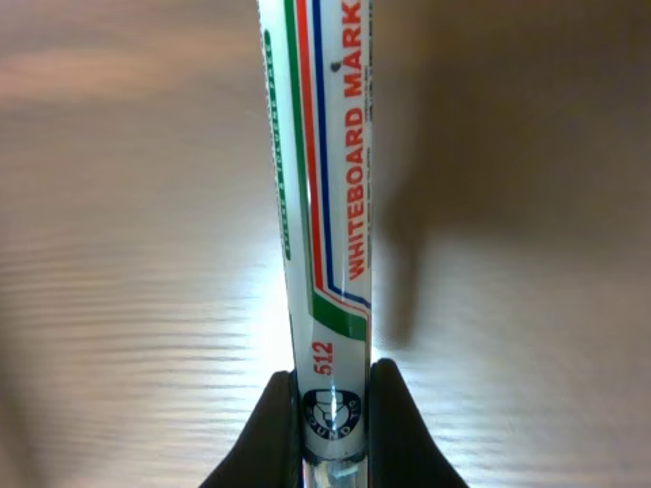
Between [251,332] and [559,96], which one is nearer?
[559,96]

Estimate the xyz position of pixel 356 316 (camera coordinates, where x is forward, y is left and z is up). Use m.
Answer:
(0.071, -0.005, -0.012)

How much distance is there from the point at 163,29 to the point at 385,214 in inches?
3.46

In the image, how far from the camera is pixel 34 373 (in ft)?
0.63

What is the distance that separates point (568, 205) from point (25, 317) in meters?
0.21

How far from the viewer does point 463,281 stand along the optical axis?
133 mm

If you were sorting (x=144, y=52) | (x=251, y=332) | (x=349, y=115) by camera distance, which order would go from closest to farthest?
(x=349, y=115)
(x=144, y=52)
(x=251, y=332)

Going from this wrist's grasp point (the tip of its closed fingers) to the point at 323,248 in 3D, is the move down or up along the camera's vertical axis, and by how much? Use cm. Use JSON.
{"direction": "up", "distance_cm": 3.4}

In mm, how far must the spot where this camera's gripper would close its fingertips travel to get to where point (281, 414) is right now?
29

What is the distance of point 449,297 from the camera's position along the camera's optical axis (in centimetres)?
13.6

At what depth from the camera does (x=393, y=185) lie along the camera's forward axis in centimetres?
13.0

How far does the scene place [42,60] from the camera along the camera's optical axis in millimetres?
146

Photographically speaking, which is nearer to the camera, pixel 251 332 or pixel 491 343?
pixel 491 343

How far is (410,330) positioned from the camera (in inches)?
5.60

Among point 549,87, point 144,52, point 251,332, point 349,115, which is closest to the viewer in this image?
point 349,115

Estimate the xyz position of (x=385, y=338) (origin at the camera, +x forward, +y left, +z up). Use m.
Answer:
(0.146, -0.020, -0.031)

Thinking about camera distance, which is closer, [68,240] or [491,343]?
[491,343]

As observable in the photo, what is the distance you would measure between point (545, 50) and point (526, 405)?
106mm

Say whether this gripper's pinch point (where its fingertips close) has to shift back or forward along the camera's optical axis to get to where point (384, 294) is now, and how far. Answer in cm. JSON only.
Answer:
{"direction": "forward", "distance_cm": 4.6}

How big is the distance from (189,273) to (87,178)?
49mm

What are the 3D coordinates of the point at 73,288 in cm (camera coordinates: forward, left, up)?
(17.1, 9.8, -1.7)

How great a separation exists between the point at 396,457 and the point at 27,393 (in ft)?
0.67

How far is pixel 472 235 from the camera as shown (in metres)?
0.13

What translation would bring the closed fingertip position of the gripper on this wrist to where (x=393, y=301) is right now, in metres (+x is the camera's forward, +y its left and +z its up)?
(0.046, -0.021, 0.016)

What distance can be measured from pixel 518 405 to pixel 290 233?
0.374ft

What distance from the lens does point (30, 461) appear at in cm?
21.0

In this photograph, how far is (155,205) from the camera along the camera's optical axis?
15.1 cm
